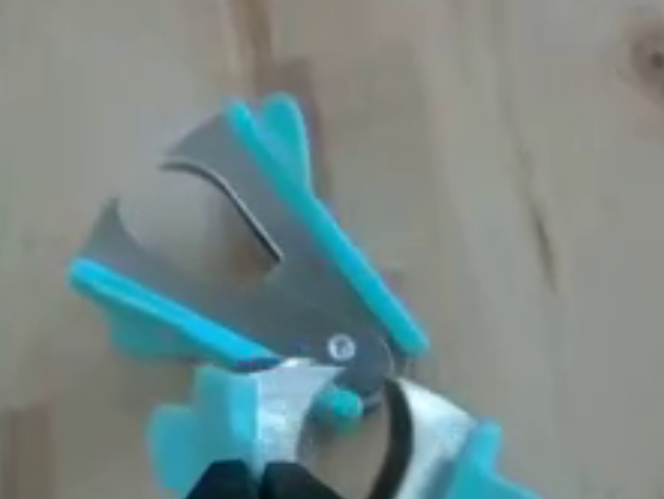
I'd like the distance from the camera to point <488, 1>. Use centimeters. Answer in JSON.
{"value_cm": 20.3}
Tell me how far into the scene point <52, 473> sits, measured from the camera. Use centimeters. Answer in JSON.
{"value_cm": 16.3}
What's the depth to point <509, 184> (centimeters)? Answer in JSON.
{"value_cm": 18.2}
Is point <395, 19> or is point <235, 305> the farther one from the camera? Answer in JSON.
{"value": "point <395, 19>"}
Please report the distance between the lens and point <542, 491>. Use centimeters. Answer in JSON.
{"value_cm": 15.4}
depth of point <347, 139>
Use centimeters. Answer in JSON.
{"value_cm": 19.1}
